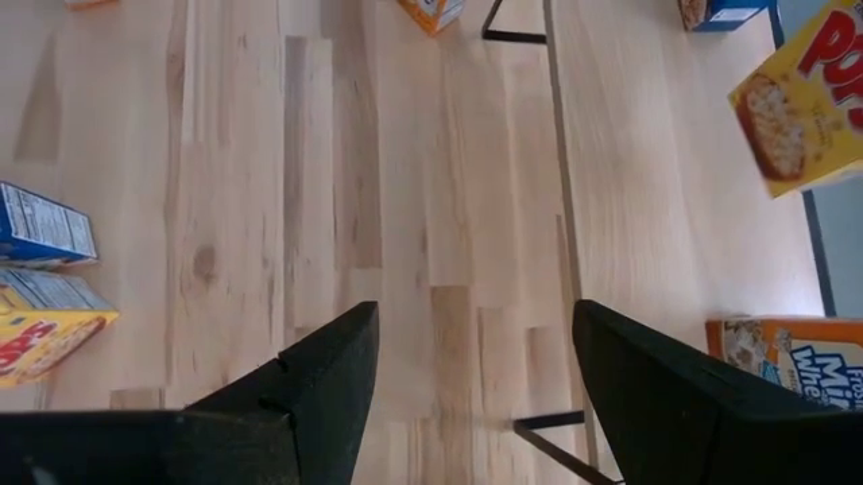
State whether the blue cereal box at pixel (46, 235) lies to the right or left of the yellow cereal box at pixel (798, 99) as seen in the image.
left
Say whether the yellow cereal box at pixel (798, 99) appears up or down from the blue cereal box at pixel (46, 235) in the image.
up
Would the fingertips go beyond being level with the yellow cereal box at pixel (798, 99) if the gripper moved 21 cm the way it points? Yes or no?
yes
